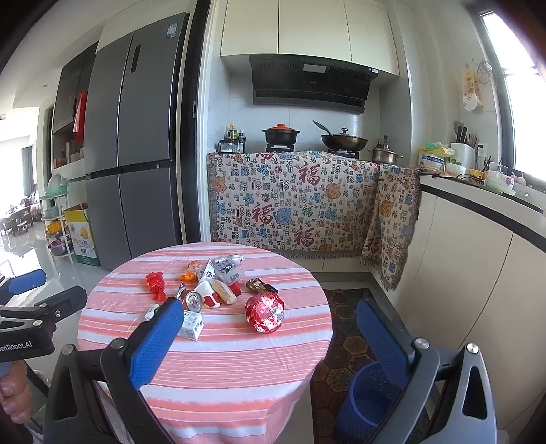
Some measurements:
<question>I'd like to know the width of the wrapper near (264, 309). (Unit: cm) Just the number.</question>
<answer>7.7</answer>
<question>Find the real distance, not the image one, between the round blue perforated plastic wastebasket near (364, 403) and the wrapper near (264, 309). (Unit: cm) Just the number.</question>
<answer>54.2</answer>
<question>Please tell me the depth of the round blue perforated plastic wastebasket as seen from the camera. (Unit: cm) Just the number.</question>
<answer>48.9</answer>
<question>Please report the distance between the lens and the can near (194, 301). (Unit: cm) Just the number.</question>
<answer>42.2</answer>
